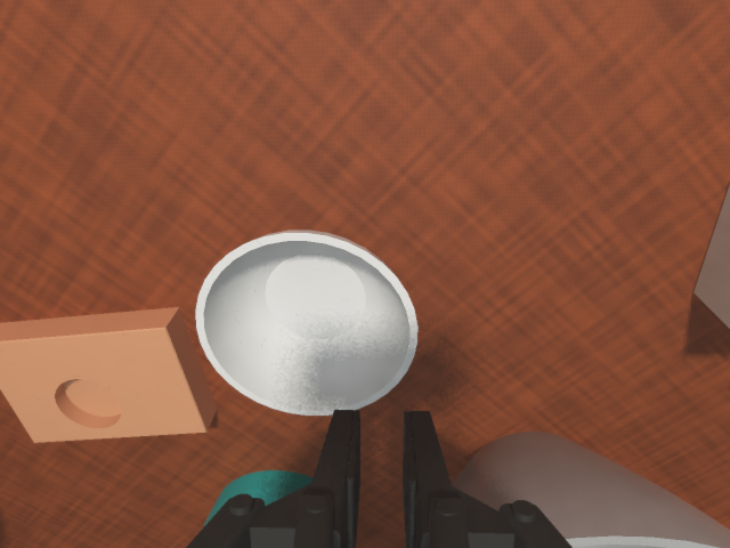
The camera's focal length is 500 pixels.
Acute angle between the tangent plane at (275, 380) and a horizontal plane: 65 deg
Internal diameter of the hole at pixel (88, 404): 3 cm
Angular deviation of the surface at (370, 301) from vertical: 60 deg
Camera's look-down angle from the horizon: 61 deg
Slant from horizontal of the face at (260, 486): 82 deg
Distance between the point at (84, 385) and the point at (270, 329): 10 cm
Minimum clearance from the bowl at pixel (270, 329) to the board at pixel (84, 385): 2 cm
